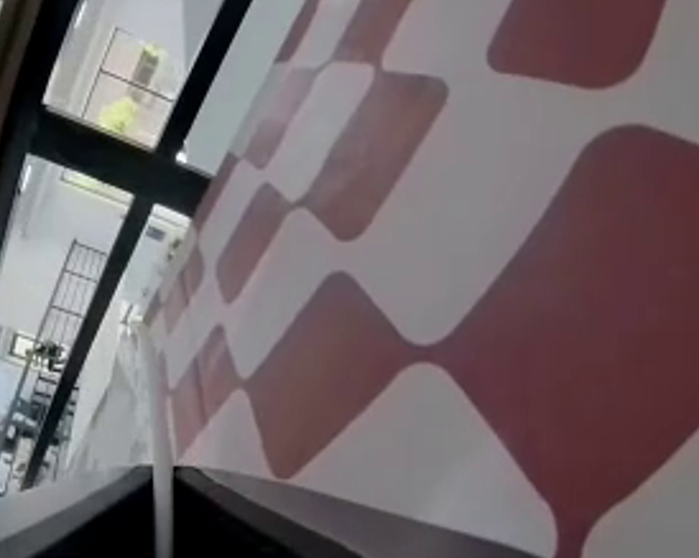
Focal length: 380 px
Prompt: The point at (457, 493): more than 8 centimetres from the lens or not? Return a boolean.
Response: True

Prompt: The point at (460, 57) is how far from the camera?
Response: Measured from the camera, the point at (460, 57) is 16 centimetres away.

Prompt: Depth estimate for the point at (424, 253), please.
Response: The distance from the camera to the point at (424, 253) is 15 centimetres.

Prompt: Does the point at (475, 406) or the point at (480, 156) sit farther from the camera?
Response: Out of the point at (475, 406) and the point at (480, 156), the one further from the camera is the point at (480, 156).

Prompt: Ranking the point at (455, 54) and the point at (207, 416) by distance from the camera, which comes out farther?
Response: When the point at (455, 54) and the point at (207, 416) are compared by camera distance, the farther is the point at (207, 416).

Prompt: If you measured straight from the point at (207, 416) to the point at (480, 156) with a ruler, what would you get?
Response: Measured in 3D, the distance from the point at (207, 416) to the point at (480, 156) is 20 centimetres.

